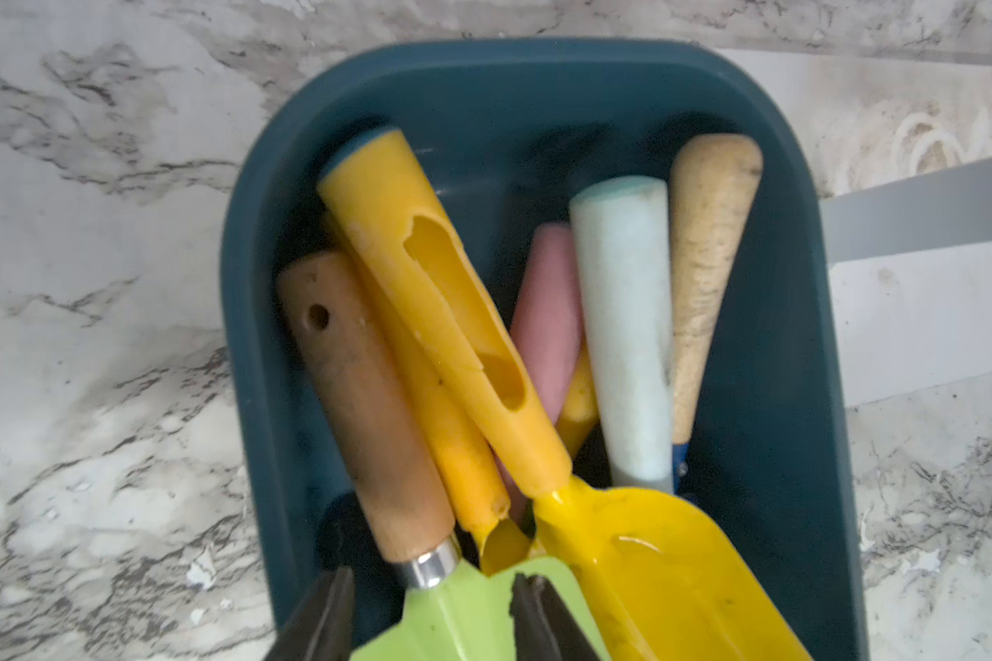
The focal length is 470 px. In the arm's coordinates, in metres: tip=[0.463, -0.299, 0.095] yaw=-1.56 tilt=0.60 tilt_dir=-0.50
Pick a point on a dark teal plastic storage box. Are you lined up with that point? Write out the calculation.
Dark teal plastic storage box: at (767, 413)
Where the gripper would land, going straight down: (397, 548)
Gap right in the image ≈ 0.123 m
Gap up in the image ≈ 0.029 m
Image right, in the arm's axes = (cos(yaw), sin(yaw)) = (cos(-1.56), sin(-1.56)) = (0.011, -1.000)
Image up, in the arm's axes = (-sin(yaw), cos(yaw)) = (1.000, 0.011)
Move = gap right * image right + gap up * image up = 0.123 * (0.011, -1.000) + 0.029 * (1.000, 0.011) = (0.030, -0.123) m
New position = tip + move = (0.463, -0.299) + (0.030, -0.123) = (0.493, -0.422) m
Length of the move = sqrt(0.030^2 + (-0.123)^2) = 0.127 m
Lined up (within 0.02 m)? 0.127 >= 0.02, so no
